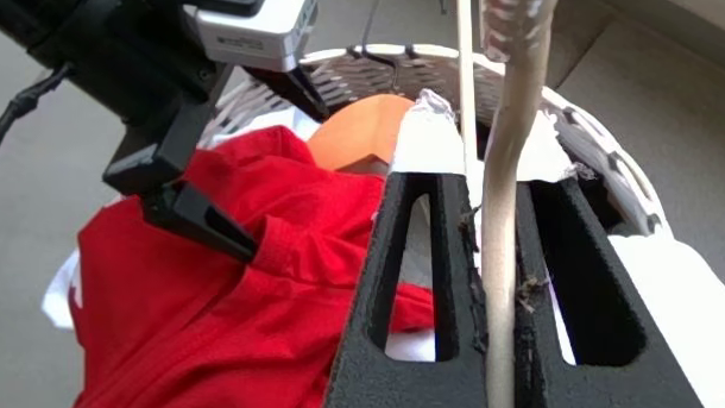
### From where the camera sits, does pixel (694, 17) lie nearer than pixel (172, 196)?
nope

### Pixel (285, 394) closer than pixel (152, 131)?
nope

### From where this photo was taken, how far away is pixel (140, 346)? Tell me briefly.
About 40.1 centimetres.

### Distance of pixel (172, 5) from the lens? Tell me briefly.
30.7 centimetres from the camera.

